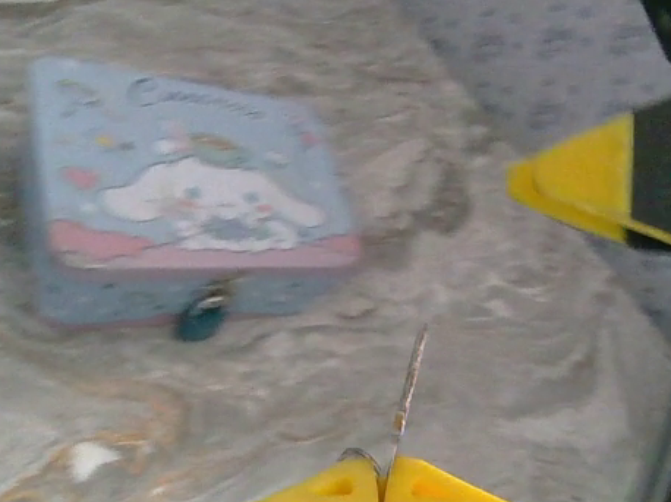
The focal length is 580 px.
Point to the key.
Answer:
(408,392)

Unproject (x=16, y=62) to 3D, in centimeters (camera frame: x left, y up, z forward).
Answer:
(20.9, 12.4, 39.6)

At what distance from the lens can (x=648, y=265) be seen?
705mm

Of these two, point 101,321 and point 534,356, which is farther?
point 534,356

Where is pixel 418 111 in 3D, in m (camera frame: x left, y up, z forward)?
(-0.091, 0.151, 0.630)

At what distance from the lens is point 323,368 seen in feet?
1.280

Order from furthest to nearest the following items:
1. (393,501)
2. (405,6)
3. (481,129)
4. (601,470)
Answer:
1. (405,6)
2. (481,129)
3. (601,470)
4. (393,501)

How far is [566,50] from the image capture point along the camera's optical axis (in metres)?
0.687

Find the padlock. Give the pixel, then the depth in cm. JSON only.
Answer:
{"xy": [205, 313], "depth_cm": 33.6}

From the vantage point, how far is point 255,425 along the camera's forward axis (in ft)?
1.128

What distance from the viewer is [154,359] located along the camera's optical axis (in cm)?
33.5

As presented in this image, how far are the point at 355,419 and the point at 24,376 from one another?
0.646ft

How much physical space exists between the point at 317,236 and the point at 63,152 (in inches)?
5.51

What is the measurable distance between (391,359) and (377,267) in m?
0.081

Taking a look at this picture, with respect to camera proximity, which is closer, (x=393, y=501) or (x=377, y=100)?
(x=393, y=501)

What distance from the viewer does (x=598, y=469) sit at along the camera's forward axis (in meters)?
0.478

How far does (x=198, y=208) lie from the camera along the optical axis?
0.313 meters

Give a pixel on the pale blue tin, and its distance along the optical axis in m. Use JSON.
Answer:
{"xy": [182, 196], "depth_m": 0.311}

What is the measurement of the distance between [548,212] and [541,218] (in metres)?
0.406

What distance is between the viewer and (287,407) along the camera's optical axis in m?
0.361
